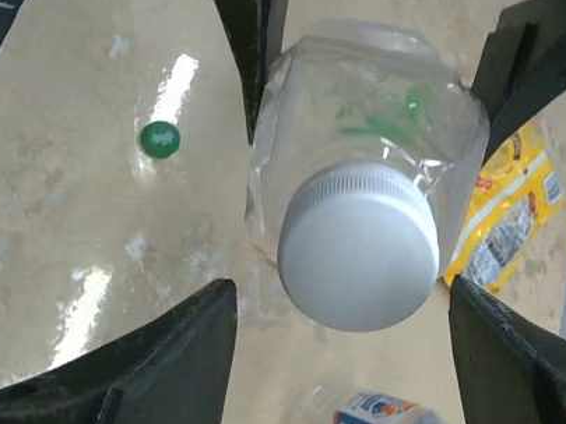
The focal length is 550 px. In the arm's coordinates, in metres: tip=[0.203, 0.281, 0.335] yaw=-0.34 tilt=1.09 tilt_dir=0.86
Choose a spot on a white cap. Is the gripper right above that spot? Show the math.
White cap: pixel (358, 236)
Spot straight below the gripper: (341, 290)
Offset right in the picture ~ -0.011 m, ignoring height (the point only appears right of the landing spot because of the viewpoint)
Offset up in the picture ~ 0.012 m
Picture right, in the arm's axes = (cos(yaw), sin(yaw)) = (cos(-0.34), sin(-0.34)) = (0.943, -0.333)
Picture up, in the arm's axes = (-sin(yaw), cos(yaw)) = (0.333, 0.943)
Move = offset right * picture right + offset up * picture up = -0.011 * (0.943, -0.333) + 0.012 * (0.333, 0.943) = (-0.006, 0.015) m
Goal = tip + move = (0.203, 0.281) + (-0.006, 0.015) = (0.197, 0.296) m
Length of the move = sqrt((-0.006)**2 + 0.015**2) = 0.016 m
Lined up (within 0.02 m)? 0.016 < 0.02, so yes
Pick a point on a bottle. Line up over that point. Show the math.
Bottle: pixel (371, 133)
Spot straight below the gripper: (341, 290)
Offset right in the picture ~ 0.013 m
Offset up in the picture ~ 0.046 m
Picture right, in the arm's axes = (cos(yaw), sin(yaw)) = (cos(-0.34), sin(-0.34)) = (0.943, -0.333)
Picture up, in the arm's axes = (-sin(yaw), cos(yaw)) = (0.333, 0.943)
Move = offset right * picture right + offset up * picture up = 0.013 * (0.943, -0.333) + 0.046 * (0.333, 0.943) = (0.028, 0.039) m
Goal = tip + move = (0.203, 0.281) + (0.028, 0.039) = (0.231, 0.320) m
Length of the move = sqrt(0.028**2 + 0.039**2) = 0.048 m
Already lined up (within 0.02 m)? 0.048 >= 0.02, so no
